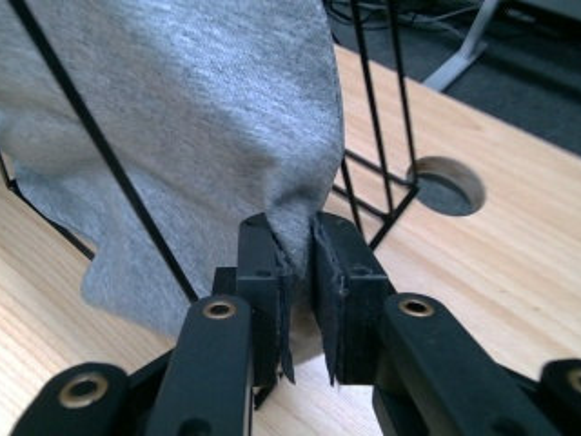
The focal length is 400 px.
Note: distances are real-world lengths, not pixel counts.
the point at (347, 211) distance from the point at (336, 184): 20 mm
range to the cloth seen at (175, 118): 123 mm
